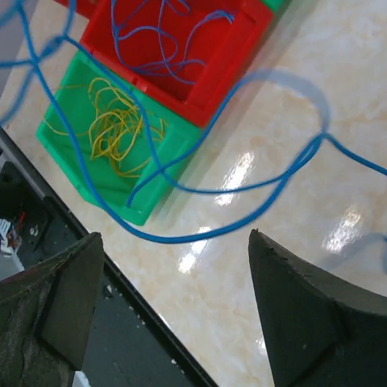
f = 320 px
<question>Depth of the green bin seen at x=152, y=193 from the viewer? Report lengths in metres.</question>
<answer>I'd estimate 0.324 m.</answer>
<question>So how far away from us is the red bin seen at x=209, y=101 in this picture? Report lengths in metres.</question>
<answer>It's 0.300 m away.</answer>
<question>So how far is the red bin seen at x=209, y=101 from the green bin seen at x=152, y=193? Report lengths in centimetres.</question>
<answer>approx 10.7 cm</answer>
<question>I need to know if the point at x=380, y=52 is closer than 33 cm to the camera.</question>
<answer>yep</answer>
